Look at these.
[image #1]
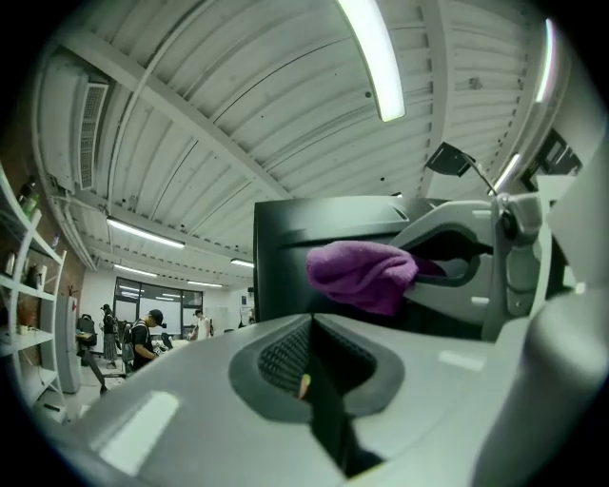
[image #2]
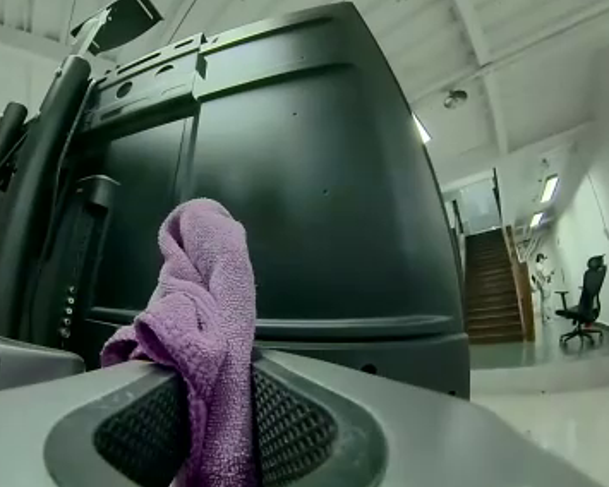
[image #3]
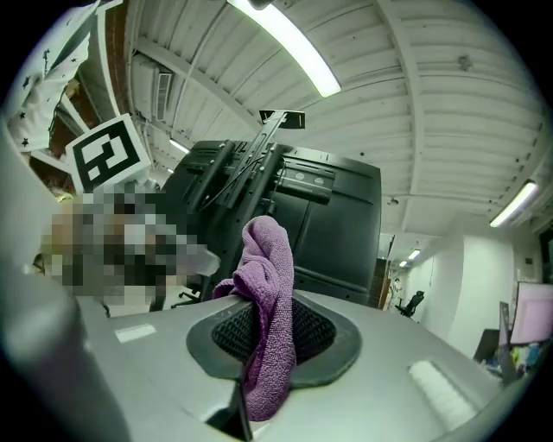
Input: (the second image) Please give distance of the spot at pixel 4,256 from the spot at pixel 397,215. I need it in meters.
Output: 0.42 m
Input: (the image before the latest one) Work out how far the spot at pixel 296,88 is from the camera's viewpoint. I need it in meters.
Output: 0.31 m
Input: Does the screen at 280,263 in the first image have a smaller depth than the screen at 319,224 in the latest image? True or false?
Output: True
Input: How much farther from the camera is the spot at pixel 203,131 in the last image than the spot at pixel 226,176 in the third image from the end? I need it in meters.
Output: 0.79 m
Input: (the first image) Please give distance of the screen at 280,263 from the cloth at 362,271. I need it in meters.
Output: 0.11 m
